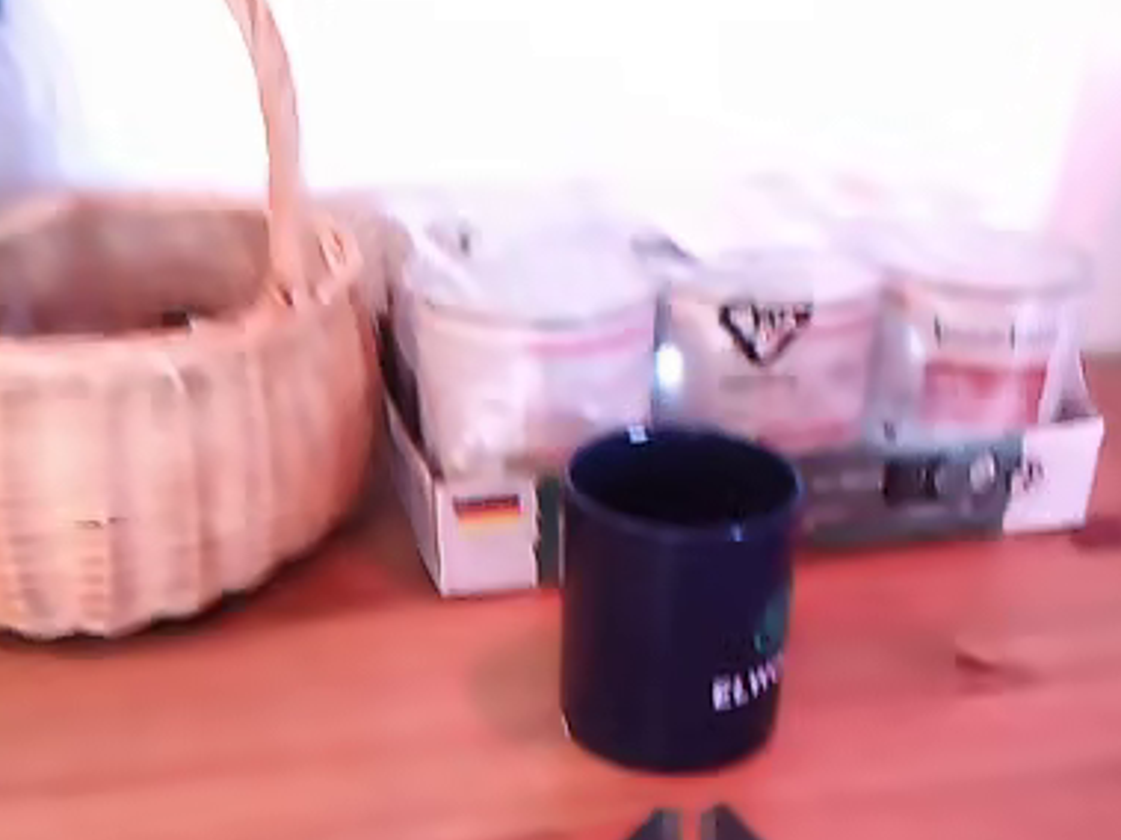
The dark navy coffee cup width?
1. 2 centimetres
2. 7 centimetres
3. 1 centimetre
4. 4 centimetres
2. 7 centimetres
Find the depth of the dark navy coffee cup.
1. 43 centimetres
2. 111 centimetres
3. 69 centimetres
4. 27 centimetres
1. 43 centimetres
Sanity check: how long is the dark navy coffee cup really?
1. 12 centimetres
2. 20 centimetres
1. 12 centimetres
